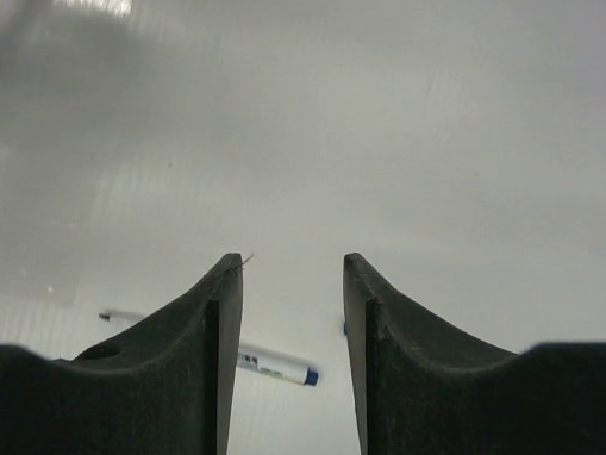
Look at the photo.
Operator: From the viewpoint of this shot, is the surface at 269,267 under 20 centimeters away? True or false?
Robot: false
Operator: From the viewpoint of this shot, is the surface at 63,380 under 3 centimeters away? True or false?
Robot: false
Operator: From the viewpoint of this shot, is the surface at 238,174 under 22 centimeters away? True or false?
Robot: false
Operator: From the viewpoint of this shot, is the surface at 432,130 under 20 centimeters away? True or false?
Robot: false
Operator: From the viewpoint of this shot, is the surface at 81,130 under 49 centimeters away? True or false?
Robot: true
